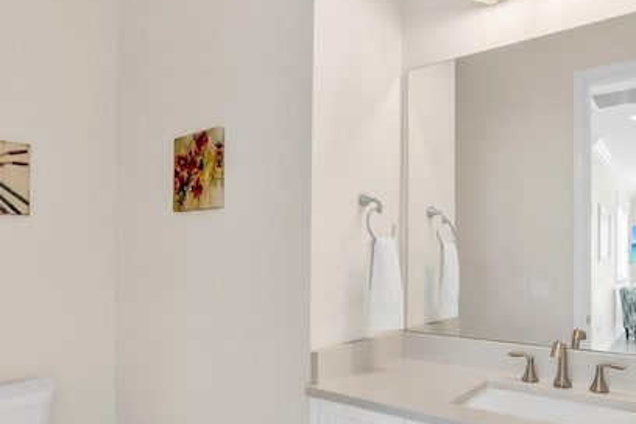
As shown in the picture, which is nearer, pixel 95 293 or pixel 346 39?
pixel 346 39

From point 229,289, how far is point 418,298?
2.54 ft

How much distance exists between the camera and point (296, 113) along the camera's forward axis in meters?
1.73

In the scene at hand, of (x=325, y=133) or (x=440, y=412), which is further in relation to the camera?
(x=325, y=133)

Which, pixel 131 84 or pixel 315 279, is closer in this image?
pixel 315 279

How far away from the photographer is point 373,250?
1.77 meters

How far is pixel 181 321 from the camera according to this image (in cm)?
211

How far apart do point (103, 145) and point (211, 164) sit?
32.6 inches

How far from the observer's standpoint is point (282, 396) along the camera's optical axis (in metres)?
1.65

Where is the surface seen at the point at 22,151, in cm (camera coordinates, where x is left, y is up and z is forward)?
(129, 25, 225)

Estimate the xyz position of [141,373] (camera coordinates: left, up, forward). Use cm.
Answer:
(85, -78, 231)

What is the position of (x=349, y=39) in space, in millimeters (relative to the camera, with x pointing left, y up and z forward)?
(-125, 633, 1861)

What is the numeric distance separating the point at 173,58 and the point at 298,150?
953mm

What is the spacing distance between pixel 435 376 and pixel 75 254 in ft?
5.85

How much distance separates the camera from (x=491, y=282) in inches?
70.0

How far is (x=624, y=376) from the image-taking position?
141 centimetres

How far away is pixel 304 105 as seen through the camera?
5.60 ft

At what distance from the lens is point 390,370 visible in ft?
5.67

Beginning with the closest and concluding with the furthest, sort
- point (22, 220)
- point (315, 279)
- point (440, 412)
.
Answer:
point (440, 412)
point (315, 279)
point (22, 220)

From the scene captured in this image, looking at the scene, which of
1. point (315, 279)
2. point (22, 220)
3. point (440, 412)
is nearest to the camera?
point (440, 412)

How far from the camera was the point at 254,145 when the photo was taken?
1870mm

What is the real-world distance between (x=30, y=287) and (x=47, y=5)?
4.22ft

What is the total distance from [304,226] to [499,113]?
886mm
